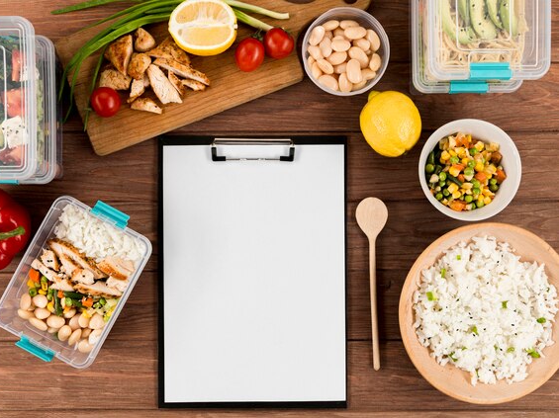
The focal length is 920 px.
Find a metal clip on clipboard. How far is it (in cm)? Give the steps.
Pixel: (251, 143)
Edges: (211, 148), (294, 149)
Span in pixels = √((294 - 211)² + (149 - 148)²) = 83 px
True span ≈ 9.7 cm
Distance = focal length · true span / span in pixels = 920 · 9.7 / 83 = 107.5 cm
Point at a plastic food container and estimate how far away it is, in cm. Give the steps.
Pixel: (22, 287)
Edges: (26, 350), (111, 208)
Span in pixels = √((111 - 26)² + (350 - 208)²) = 165 px
True span ≈ 18.6 cm
Distance = focal length · true span / span in pixels = 920 · 18.6 / 165 = 103.7 cm
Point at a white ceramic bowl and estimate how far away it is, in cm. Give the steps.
Pixel: (506, 163)
Edges: (457, 120), (498, 212)
Span in pixels = √((498 - 457)² + (212 - 120)²) = 101 px
True span ≈ 11.3 cm
Distance = focal length · true span / span in pixels = 920 · 11.3 / 101 = 102.9 cm
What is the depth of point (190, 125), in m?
1.087
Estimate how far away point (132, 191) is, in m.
1.088
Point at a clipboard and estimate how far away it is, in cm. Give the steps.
Pixel: (251, 272)
Edges: (251, 406), (253, 137)
Span in pixels = √((253 - 251)² + (406 - 137)²) = 269 px
True span ≈ 31.6 cm
Distance = focal length · true span / span in pixels = 920 · 31.6 / 269 = 108.1 cm
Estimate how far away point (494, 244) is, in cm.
104.2
